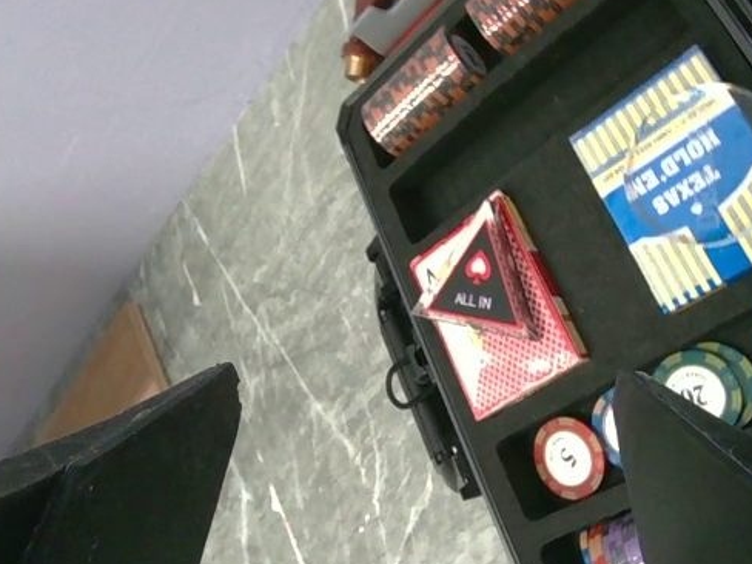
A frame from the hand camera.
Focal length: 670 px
Question: how far is the red poker chip at (569, 449) away from the gripper tips
Reply in plain English.
Answer: The red poker chip at (569, 449) lies roughly 193 millimetres from the fingertips.

Question: Should the end effector go left or right so it's aligned with the case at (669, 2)? Reply in plain English.
Answer: To reach the case, the hand has to go right.

Question: how far ahead of the gripper tips is the case along its axis
Reply in plain English.
Answer: Looking down the gripper's axis, the fingertips are behind the case by 218 millimetres.

